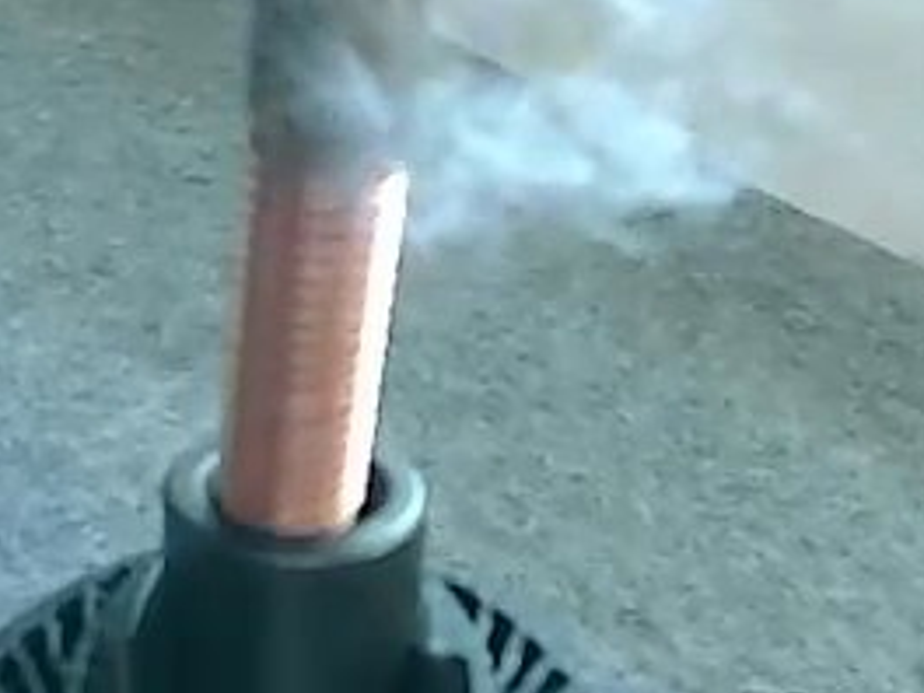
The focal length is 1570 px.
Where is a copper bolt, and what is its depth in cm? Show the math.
Pixel: (320, 257)
Opposite edges: (290, 535), (330, 169)
Apparent size = sqrt((330 - 290)^2 + (535 - 169)^2) = 368 px
Real size ≈ 2.5 cm
Depth = focal length * real size / apparent size = 1570 * 2.5 / 368 = 10.7 cm
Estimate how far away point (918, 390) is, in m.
0.435
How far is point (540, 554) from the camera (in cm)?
34.9
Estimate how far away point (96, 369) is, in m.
0.382
